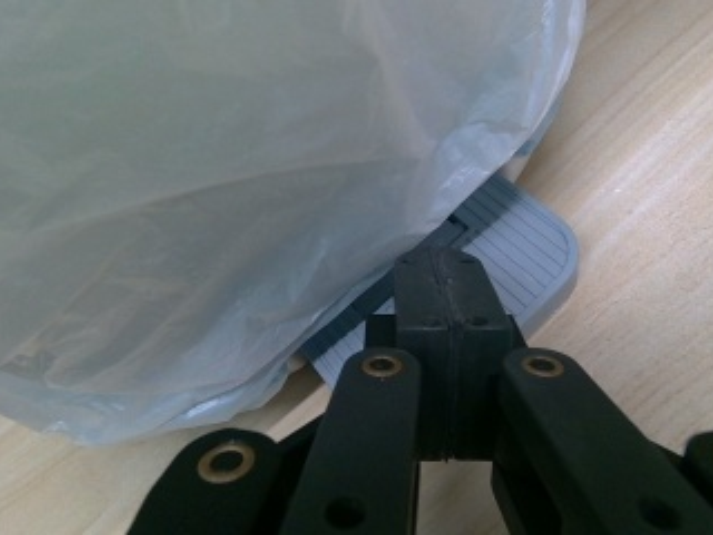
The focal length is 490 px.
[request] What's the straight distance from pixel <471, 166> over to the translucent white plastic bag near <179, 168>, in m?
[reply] About 0.058 m.
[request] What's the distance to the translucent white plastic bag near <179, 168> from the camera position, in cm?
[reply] The camera is 6.5 cm from the translucent white plastic bag near <179, 168>.
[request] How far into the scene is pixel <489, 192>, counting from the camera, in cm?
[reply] 12.2 cm from the camera.
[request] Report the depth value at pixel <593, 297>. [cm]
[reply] 11.2 cm from the camera.
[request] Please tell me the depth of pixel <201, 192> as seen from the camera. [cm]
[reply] Roughly 7.3 cm.
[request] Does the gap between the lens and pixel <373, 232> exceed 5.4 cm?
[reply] Yes
